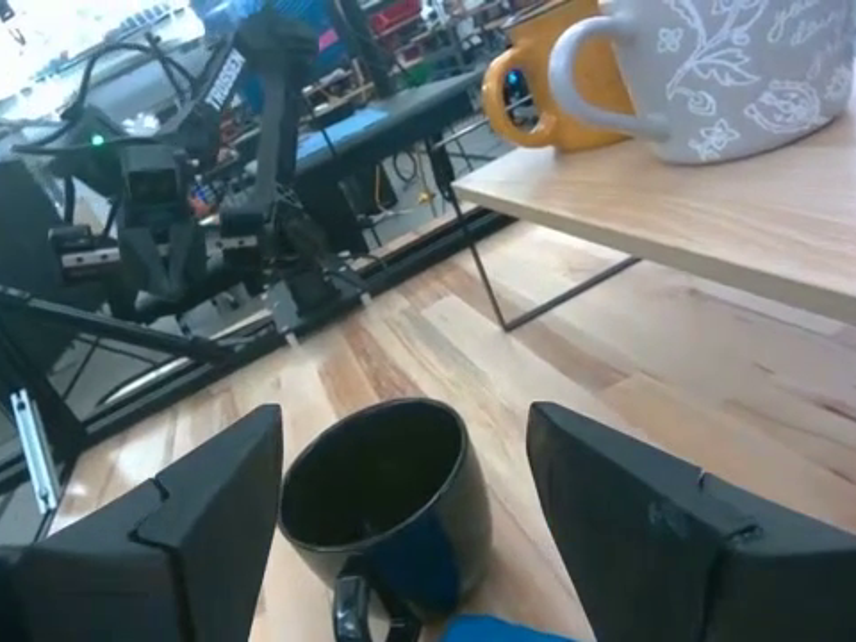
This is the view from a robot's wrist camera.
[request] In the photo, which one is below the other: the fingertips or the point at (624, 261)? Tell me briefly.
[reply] The fingertips appear below the point at (624, 261) in the photo.
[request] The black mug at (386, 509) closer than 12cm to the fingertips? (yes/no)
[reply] No
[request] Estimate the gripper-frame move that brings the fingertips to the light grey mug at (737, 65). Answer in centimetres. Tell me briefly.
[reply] Go 16.4cm to the right, 7.4cm up and 18.5cm forward.
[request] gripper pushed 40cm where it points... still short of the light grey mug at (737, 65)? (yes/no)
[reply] No
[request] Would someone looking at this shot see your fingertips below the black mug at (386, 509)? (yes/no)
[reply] No.
